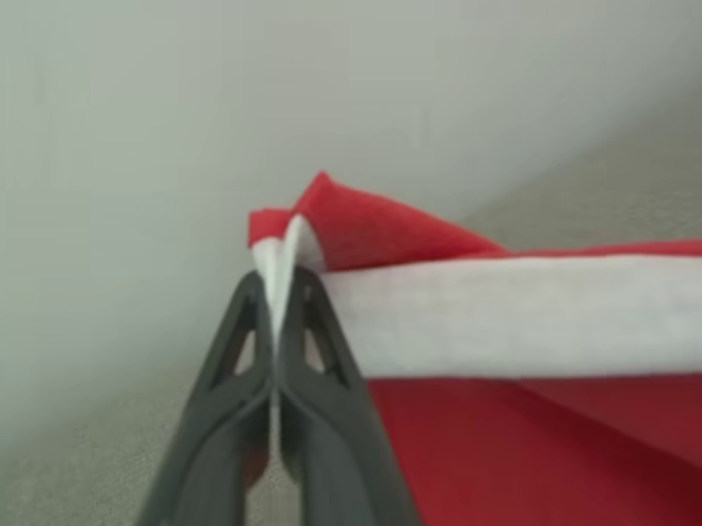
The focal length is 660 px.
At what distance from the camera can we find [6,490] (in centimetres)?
25.4

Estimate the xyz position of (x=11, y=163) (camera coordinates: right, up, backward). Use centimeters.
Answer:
(-19.6, 5.7, -35.3)

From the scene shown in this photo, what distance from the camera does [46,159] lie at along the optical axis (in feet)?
1.191

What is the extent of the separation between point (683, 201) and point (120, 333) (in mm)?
342

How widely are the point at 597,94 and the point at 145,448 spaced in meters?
0.498

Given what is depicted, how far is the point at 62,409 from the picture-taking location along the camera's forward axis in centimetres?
43.0

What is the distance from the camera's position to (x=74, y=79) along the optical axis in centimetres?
35.4

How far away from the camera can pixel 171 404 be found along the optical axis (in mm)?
295

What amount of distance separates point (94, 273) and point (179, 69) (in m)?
0.141

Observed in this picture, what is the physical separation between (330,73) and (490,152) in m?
0.171

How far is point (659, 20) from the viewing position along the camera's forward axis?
59.9 centimetres

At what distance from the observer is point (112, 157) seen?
1.260ft

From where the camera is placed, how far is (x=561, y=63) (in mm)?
556

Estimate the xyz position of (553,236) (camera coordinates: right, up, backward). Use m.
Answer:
(0.101, 0.013, -0.347)

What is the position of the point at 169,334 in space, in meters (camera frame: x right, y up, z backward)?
(-0.129, -0.051, -0.454)

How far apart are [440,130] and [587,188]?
0.159 m

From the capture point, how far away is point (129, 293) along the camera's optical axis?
425 mm

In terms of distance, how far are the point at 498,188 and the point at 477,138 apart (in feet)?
0.184

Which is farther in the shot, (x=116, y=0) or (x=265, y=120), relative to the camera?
(x=265, y=120)
